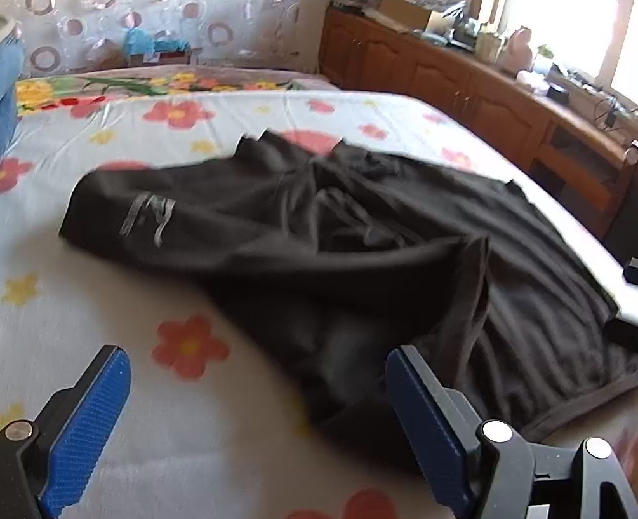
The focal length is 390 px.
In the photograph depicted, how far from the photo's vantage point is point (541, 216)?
12.88 inches

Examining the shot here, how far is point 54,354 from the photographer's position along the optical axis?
136 mm

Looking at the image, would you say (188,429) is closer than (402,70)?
Yes

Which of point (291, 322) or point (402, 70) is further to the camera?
point (402, 70)

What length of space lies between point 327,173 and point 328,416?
0.160 m

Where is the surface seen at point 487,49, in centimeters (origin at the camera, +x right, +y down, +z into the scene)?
(76.8, -89.3, 143.3)

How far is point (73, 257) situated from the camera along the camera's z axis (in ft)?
0.582

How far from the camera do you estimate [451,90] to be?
4.568 ft

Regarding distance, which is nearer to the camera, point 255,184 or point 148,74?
point 255,184

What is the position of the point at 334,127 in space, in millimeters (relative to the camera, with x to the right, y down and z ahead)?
(17, -127, 368)

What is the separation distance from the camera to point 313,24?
1.871 m

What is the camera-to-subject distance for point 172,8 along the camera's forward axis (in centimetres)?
150.5

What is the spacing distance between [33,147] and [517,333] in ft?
1.208

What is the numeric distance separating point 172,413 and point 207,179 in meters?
0.161

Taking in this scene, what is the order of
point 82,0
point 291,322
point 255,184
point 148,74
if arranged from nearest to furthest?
point 291,322 < point 255,184 < point 148,74 < point 82,0

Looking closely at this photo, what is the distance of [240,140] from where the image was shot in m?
0.281

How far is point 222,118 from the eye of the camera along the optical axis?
1.093 ft

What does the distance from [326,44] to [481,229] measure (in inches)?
78.92

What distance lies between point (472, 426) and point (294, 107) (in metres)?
0.365

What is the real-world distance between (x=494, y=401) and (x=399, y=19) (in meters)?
1.818

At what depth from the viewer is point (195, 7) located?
5.074 ft

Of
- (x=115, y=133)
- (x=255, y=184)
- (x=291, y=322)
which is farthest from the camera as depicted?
(x=115, y=133)

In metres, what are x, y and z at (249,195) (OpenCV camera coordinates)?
(-0.042, -0.039, 0.236)
